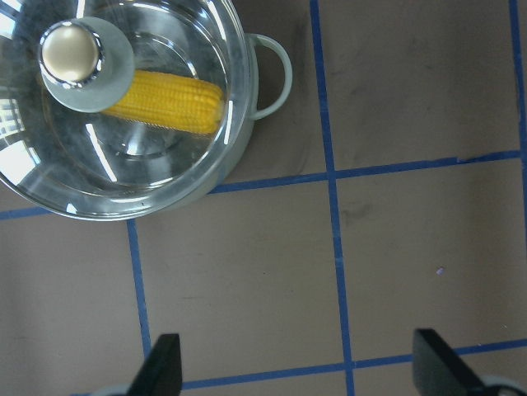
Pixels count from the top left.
Operator: How far is the lid from where the picture was taken? Tell me briefly.
Robot: Roughly 371 mm.
Operator: How far is the corn from where the picture was taken? Tell me briefly.
Robot: Roughly 351 mm.
Operator: Gripper-to-corn alignment offset, please. Tell me briefly.
Robot: Shift it 110 mm to the left and 131 mm up.
Operator: sideways offset the lid vs gripper
Tell me briefly.
Robot: I'd say 188 mm to the left.
